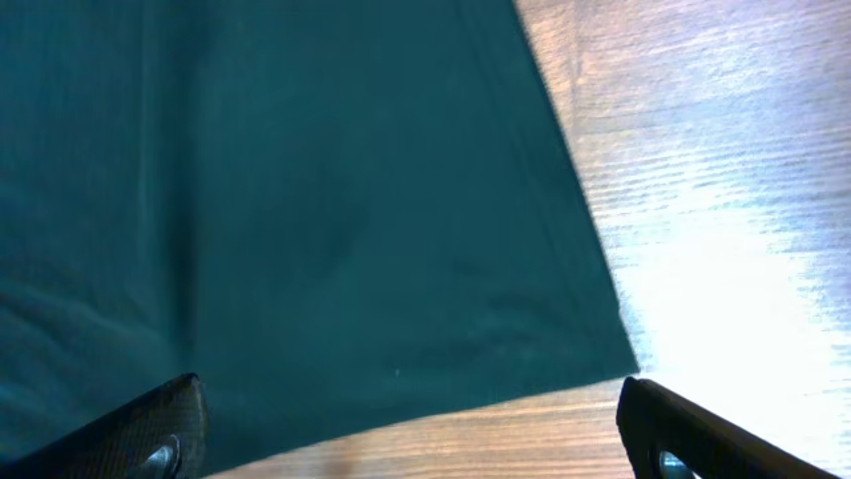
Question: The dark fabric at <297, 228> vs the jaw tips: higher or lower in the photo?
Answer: higher

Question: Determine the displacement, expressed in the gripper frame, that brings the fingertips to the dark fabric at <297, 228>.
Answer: 0.068 m to the left; 0.021 m down; 0.142 m forward

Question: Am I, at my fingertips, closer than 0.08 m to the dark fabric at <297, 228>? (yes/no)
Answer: no

